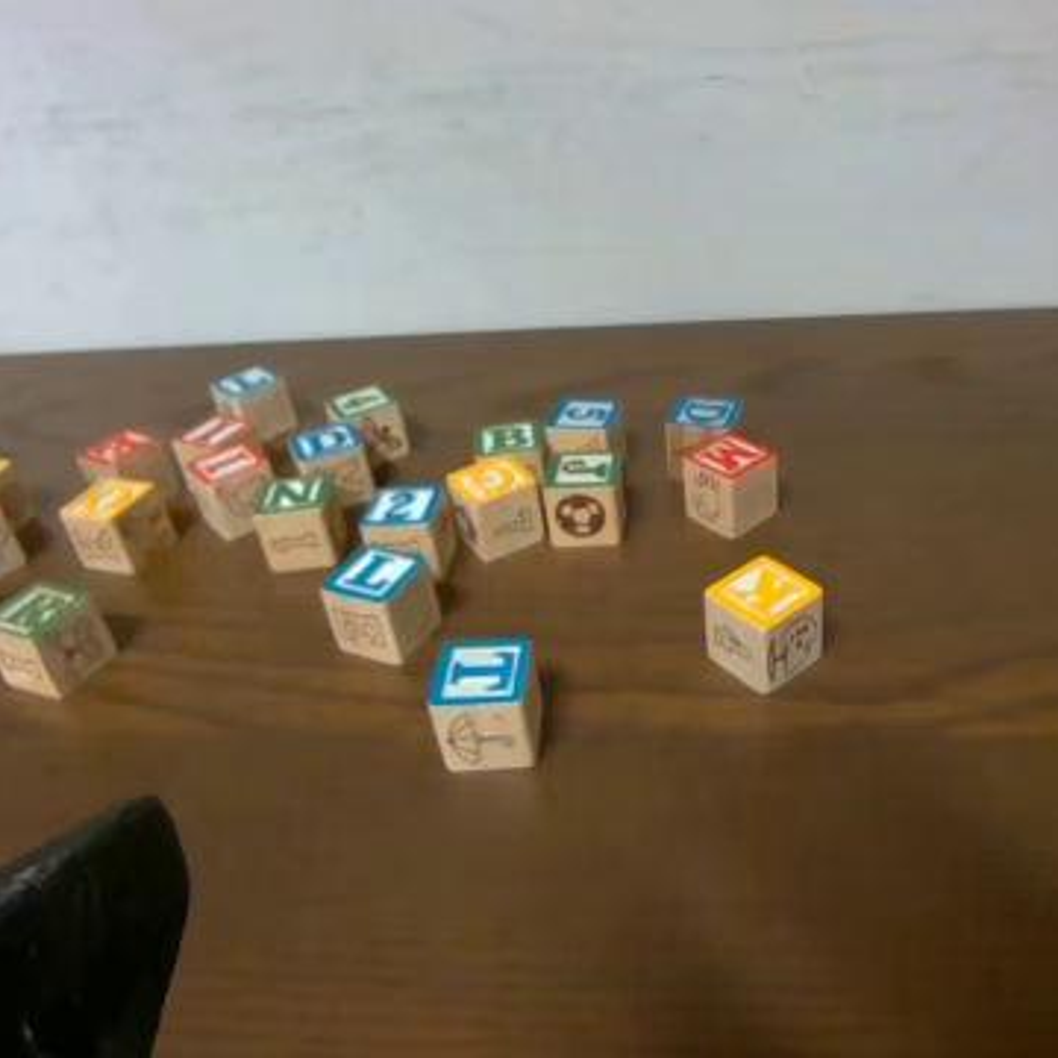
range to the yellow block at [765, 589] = 330 mm
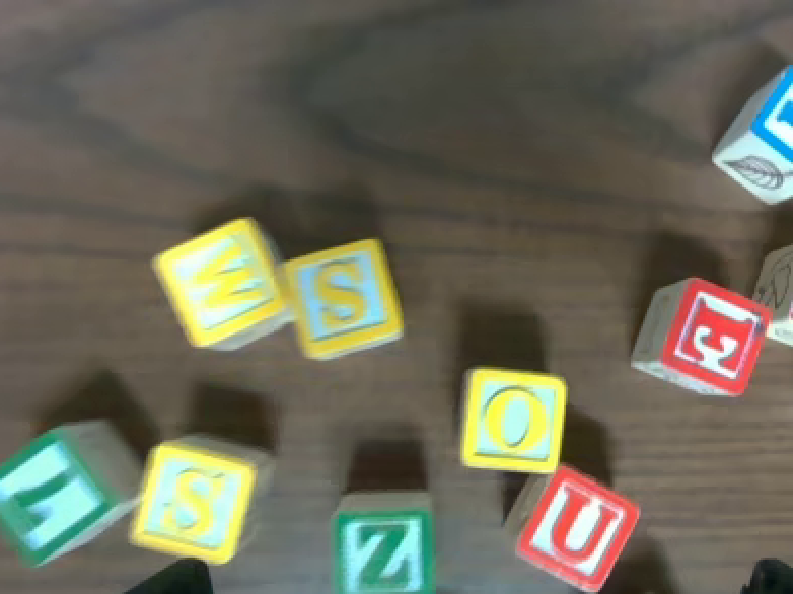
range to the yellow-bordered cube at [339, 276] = 198 mm
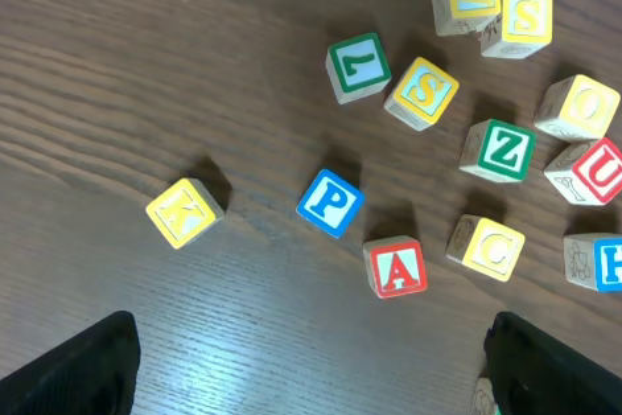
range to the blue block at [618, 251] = 250 mm
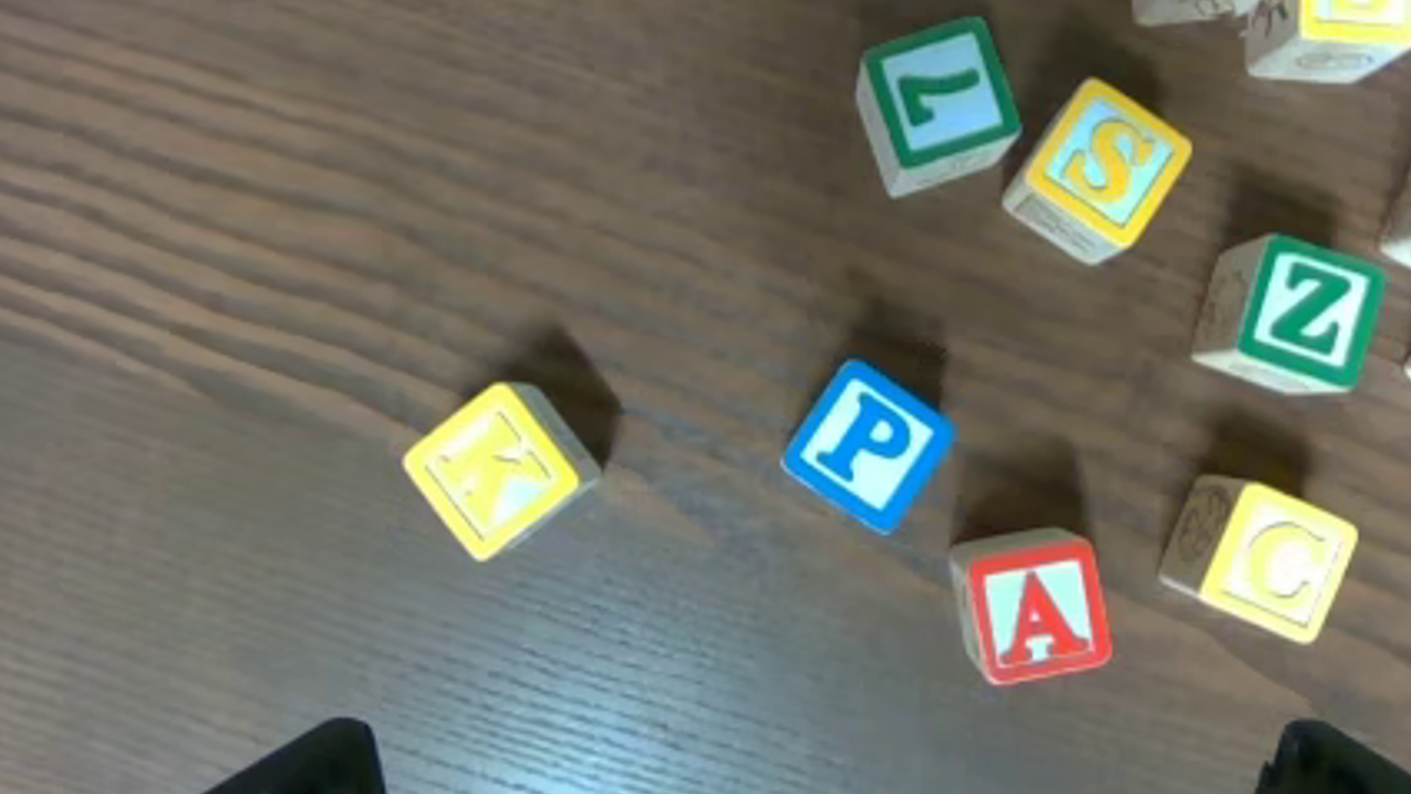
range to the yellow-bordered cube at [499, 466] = 244 mm
